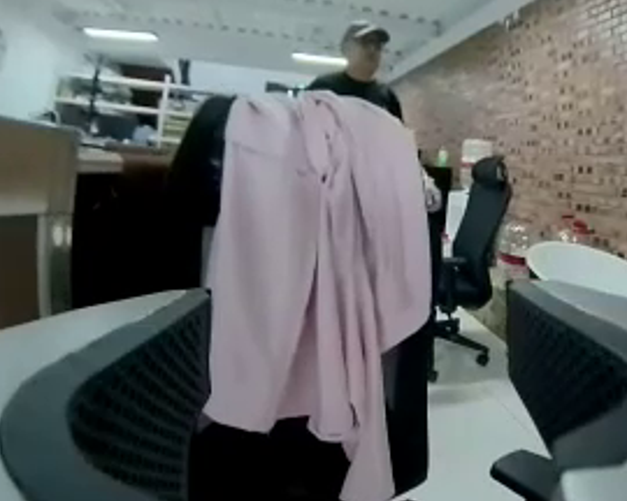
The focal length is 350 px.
Q: Point (560, 182) is how far from the camera? [mm]
A: 1994 mm
Q: Point (210, 414) is how far from the camera? [mm]
A: 414 mm
Q: Point (203, 17) is how far from the camera? [mm]
A: 4091 mm
Q: Point (238, 172) is how far from the camera? [mm]
A: 389 mm
Q: Point (198, 147) is how far from the camera? [mm]
A: 382 mm
